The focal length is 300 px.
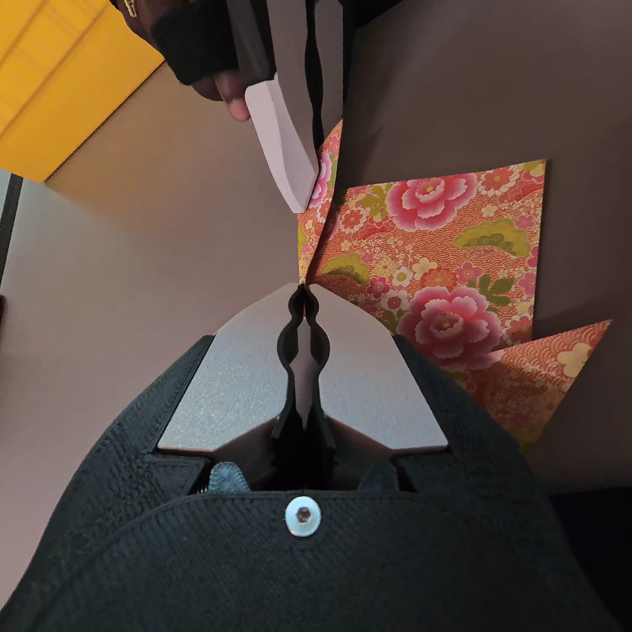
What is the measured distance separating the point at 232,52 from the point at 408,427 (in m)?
0.145

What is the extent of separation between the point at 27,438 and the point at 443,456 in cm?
31.7

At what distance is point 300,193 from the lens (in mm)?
140

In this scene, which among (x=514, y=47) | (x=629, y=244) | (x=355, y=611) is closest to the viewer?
(x=355, y=611)

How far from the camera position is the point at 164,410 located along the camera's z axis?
7.1cm

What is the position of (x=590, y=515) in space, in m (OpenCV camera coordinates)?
(0.073, 0.053, 0.084)

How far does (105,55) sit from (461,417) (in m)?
0.378

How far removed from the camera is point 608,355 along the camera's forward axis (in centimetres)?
9.6

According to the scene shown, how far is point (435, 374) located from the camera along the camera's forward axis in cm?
8.2

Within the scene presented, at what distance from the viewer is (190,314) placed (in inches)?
7.20

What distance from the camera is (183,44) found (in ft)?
0.372

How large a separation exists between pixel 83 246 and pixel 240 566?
1.032 ft

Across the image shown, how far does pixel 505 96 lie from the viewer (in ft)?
0.416

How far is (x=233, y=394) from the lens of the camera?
0.247ft

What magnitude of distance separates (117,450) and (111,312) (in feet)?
0.648

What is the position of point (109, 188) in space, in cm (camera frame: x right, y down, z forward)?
(-19.1, -11.8, 26.7)

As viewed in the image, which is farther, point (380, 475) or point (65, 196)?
point (65, 196)

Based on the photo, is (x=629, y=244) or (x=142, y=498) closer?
(x=142, y=498)

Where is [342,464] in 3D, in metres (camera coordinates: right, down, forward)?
(0.006, 0.036, 0.074)

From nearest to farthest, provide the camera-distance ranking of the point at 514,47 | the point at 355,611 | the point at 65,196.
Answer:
the point at 355,611 < the point at 514,47 < the point at 65,196

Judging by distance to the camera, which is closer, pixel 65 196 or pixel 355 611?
pixel 355 611

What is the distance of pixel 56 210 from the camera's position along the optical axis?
0.310 metres

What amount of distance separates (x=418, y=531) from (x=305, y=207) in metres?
0.133
